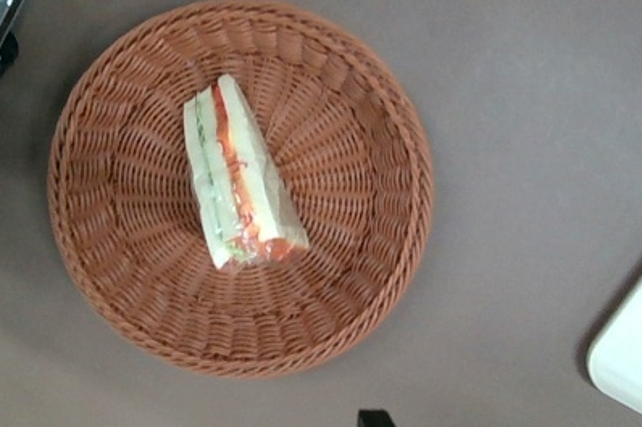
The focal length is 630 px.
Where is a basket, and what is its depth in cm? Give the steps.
Location: (126, 287)
Opposite edges: (49, 188), (433, 188)
Span in pixels = 433 - 49 = 384 px
Actual span ≈ 29.1 cm
Distance = focal length · actual span / span in pixels = 630 · 29.1 / 384 = 47.7 cm
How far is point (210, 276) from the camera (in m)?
0.534
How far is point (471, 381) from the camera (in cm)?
55.3
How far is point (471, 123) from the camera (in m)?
0.502
